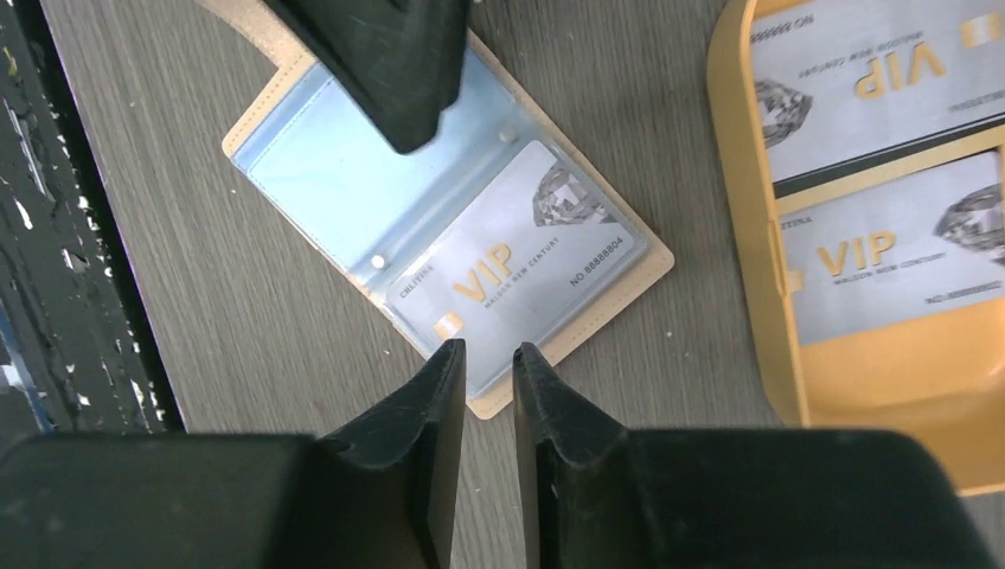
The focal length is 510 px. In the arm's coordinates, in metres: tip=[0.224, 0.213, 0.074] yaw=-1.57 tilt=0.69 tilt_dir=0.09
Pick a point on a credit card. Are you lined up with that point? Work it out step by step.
Credit card: at (538, 243)
Where the gripper would land if lowered vertically: (497, 312)
Offset right in the picture: about 0.015 m
Offset up in the picture: about 0.027 m
Picture right, in the arm's axes = (cos(yaw), sin(yaw)) = (cos(-1.57), sin(-1.57)) = (0.001, -1.000)
Picture up, in the arm's axes = (-sin(yaw), cos(yaw)) = (1.000, 0.001)
Move = offset right * picture right + offset up * picture up = 0.015 * (0.001, -1.000) + 0.027 * (1.000, 0.001) = (0.027, -0.015) m
Goal = tip + move = (0.224, 0.213) + (0.027, -0.015) = (0.251, 0.198) m
Distance to move = sqrt(0.027^2 + (-0.015)^2) = 0.031 m
Lined up (within 0.02 m)? 0.031 >= 0.02, so no
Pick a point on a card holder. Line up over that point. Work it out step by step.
Card holder: at (475, 230)
Where the gripper would land if lowered vertically: (497, 312)
Offset right in the picture: about -0.008 m
Offset up in the picture: about 0.031 m
Picture right, in the arm's axes = (cos(yaw), sin(yaw)) = (cos(-1.57), sin(-1.57)) = (0.001, -1.000)
Picture up, in the arm's axes = (-sin(yaw), cos(yaw)) = (1.000, 0.001)
Move = offset right * picture right + offset up * picture up = -0.008 * (0.001, -1.000) + 0.031 * (1.000, 0.001) = (0.031, 0.008) m
Goal = tip + move = (0.224, 0.213) + (0.031, 0.008) = (0.255, 0.221) m
Distance to move = sqrt(0.031^2 + 0.008^2) = 0.032 m
Already lined up (within 0.02 m)? 0.032 >= 0.02, so no
